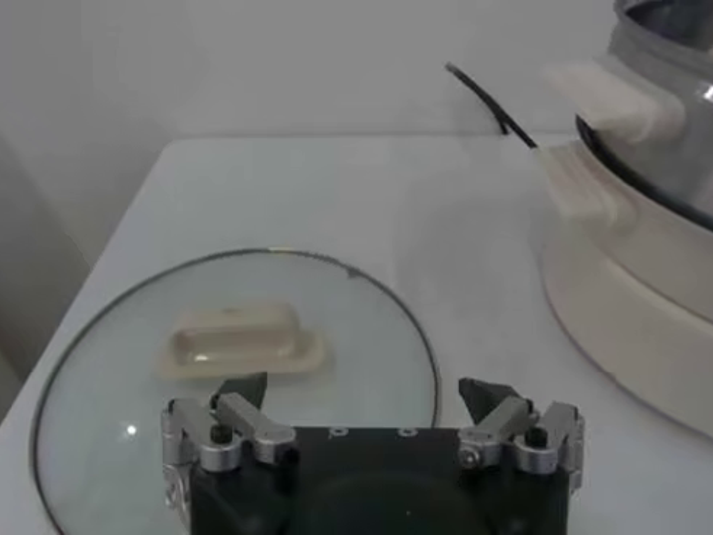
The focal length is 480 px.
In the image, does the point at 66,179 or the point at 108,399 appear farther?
the point at 66,179

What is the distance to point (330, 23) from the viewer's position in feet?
1.799

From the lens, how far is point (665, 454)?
1.046 ft

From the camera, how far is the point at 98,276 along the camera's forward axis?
0.429 meters

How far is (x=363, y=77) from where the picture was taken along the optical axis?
0.591 m

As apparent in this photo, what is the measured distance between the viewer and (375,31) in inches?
21.92

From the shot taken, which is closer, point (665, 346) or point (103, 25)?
point (665, 346)

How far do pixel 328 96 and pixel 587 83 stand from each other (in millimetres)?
379

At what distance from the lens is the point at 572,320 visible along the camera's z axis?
377 mm

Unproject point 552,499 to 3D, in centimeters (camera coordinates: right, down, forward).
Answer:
(5.6, 6.6, 13.8)

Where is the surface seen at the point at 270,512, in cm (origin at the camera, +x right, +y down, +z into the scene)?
(-2.3, 6.6, 12.7)

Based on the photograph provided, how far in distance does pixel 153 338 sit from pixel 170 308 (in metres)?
0.031

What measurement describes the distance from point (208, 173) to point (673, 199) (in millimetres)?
463

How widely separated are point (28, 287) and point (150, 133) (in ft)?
1.229

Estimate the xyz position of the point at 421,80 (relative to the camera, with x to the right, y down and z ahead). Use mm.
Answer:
(81, -232, 599)

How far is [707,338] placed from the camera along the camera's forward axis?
0.942ft

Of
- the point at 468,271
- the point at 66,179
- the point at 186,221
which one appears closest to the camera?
the point at 468,271

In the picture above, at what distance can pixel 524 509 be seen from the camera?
0.433ft

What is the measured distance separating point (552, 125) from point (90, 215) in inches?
26.25

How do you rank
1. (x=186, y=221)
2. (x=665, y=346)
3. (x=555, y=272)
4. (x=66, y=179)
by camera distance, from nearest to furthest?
(x=665, y=346), (x=555, y=272), (x=186, y=221), (x=66, y=179)

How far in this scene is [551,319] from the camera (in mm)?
406
